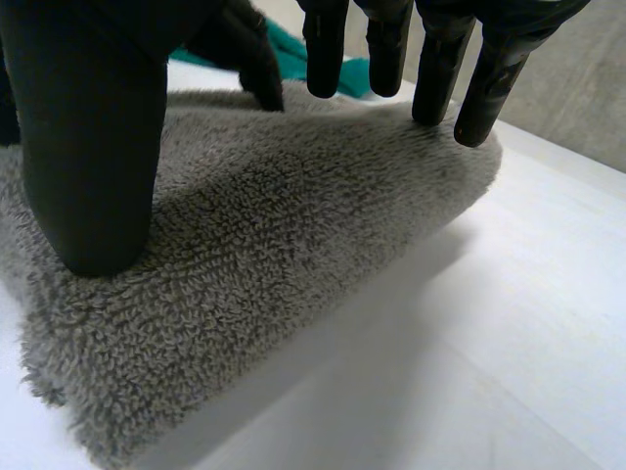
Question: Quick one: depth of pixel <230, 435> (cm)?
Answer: Roughly 11.5 centimeters from the viewpoint.

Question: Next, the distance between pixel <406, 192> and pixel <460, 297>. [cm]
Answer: I'd say 8.8 centimeters.

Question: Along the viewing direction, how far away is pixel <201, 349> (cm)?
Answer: 10.2 centimeters or so.

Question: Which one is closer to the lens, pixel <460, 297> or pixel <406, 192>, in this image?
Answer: Pixel <406, 192> is the nearer one.

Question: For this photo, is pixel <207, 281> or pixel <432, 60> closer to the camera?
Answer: Pixel <207, 281> is the nearer one.

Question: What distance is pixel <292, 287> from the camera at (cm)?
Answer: I'd say 11.8 centimeters.

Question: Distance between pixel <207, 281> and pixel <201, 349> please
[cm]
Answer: Best guess: 1.8 centimeters.

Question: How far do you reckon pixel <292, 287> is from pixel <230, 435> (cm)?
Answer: Just about 4.8 centimeters.

